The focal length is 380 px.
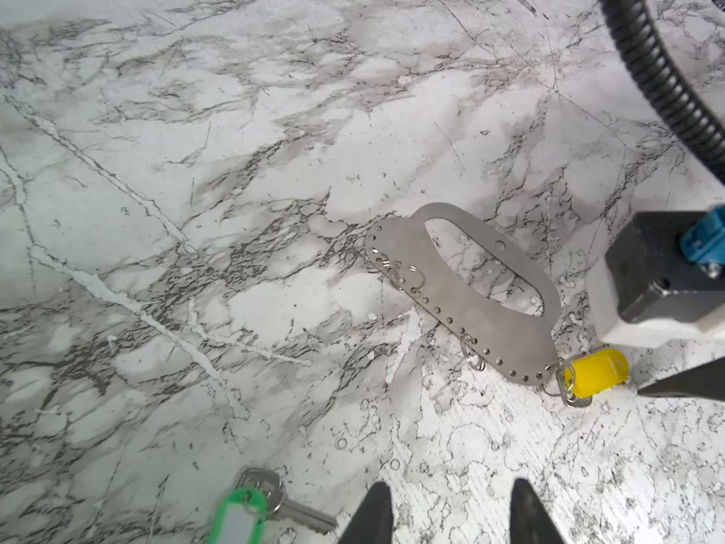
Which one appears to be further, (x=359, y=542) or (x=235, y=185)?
(x=235, y=185)

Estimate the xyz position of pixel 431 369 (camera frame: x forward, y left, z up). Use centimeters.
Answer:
(22.8, -4.4, -5.6)

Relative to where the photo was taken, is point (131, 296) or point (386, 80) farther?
point (386, 80)

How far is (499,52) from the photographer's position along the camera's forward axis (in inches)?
14.33

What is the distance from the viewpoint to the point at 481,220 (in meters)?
0.276

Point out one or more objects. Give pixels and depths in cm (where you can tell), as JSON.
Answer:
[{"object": "green tag", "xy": [230, 542], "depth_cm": 19.4}, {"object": "yellow tag", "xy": [595, 370], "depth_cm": 21.4}, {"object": "keyring", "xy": [477, 318]}]

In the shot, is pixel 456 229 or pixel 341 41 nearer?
pixel 456 229

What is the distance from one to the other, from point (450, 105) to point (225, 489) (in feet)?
1.000

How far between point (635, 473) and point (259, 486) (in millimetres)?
213

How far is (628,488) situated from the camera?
19.2 cm

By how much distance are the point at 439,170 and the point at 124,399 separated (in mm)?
237

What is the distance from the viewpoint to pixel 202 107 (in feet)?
1.049

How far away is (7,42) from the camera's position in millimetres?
342

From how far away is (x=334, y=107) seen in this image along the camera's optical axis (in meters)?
0.324

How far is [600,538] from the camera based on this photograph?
0.183 m

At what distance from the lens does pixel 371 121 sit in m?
0.318

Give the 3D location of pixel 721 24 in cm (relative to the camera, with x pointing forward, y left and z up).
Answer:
(41.5, -46.8, 30.8)

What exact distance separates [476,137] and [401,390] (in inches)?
8.21
